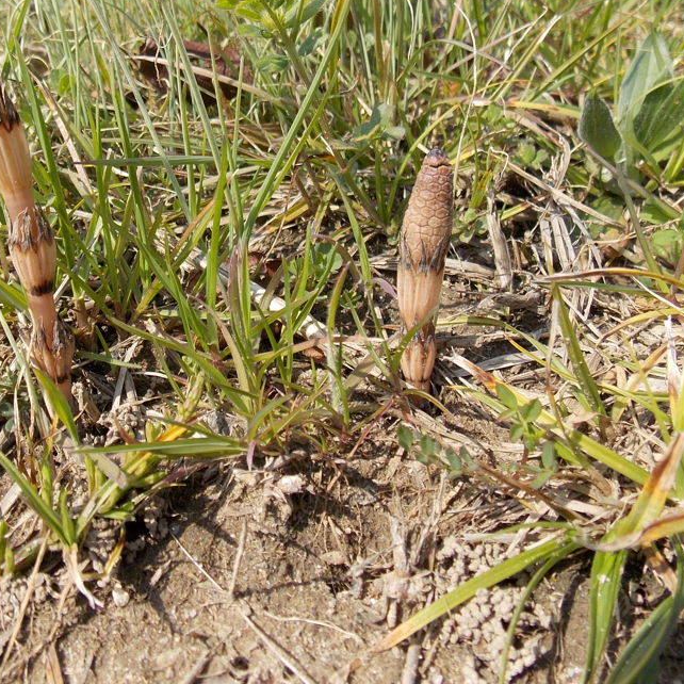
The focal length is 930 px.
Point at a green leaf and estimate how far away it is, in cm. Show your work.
Position in the image: (477, 585)
Opposite edges: (373, 648), (569, 539)
Apparent size = √((569 − 373)² + (648 − 539)²) = 224 px
Actual size ≈ 4.8 cm
Distance = focal length × actual size / apparent size = 930 × 4.8 / 224 = 19.9 cm
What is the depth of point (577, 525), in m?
0.203
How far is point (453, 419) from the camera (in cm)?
23.5
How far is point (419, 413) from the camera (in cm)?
23.2
